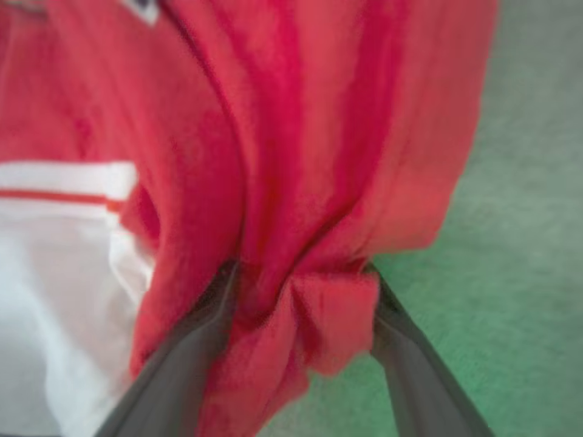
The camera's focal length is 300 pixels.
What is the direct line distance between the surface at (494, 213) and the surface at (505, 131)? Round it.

3 cm

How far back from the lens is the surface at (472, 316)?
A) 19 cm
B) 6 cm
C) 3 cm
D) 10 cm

D

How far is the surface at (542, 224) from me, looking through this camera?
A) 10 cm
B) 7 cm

A

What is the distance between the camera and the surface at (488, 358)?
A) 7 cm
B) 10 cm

B

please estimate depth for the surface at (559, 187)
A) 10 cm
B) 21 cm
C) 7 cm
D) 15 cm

A

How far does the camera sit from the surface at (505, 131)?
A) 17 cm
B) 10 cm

B

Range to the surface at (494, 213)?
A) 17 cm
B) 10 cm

B

